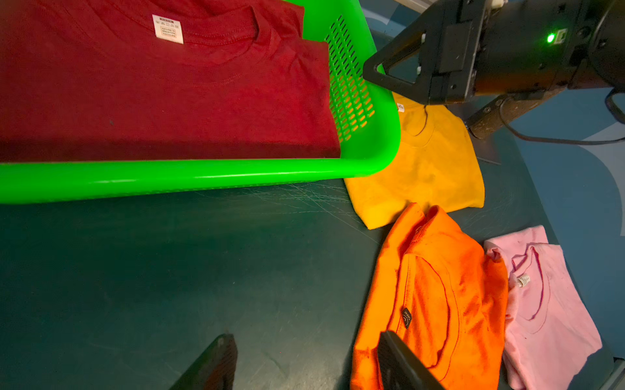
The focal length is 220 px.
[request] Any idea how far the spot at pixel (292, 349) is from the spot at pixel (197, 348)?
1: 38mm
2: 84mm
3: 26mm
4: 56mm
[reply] 2
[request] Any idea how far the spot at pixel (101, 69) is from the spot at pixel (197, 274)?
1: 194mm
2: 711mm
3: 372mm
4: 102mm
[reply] 1
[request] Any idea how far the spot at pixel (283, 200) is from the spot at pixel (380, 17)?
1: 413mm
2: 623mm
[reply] 1
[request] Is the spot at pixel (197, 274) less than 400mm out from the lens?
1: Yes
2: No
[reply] 1
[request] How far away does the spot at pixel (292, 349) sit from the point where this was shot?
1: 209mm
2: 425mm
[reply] 1
